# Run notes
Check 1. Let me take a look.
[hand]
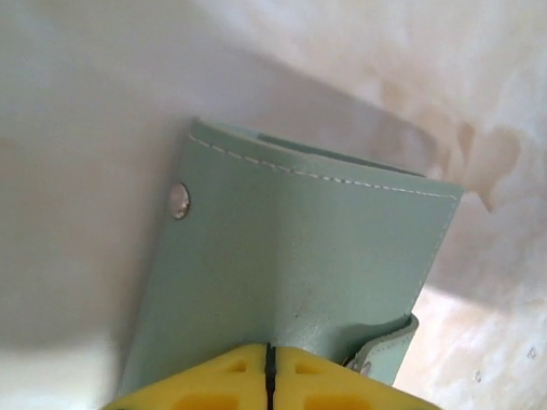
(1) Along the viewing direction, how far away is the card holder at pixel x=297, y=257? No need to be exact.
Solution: Maybe 3 in.
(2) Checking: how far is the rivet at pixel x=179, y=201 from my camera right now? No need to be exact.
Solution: Approximately 3 in.
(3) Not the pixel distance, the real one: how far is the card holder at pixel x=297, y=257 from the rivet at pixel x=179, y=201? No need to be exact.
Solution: About 1 in.
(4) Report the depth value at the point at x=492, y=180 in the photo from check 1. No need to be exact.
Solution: Roughly 6 in from the viewpoint.
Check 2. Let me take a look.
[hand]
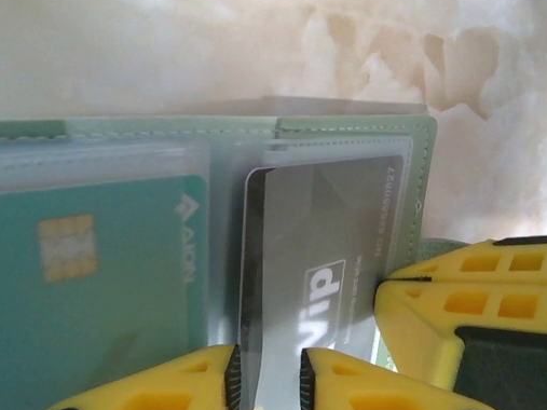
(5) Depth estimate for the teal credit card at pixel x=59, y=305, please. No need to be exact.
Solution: Maybe 3 in.
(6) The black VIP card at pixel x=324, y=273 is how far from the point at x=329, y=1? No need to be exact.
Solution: Somewhere around 3 in.
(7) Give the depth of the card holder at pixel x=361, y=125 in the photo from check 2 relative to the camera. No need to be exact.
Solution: 5 in, roughly.
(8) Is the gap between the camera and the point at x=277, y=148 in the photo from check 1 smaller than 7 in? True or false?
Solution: True.
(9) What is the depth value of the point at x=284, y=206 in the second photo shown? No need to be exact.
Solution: Around 4 in.
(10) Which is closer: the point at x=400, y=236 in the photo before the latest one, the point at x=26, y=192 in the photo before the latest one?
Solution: Should be the point at x=26, y=192 in the photo before the latest one.
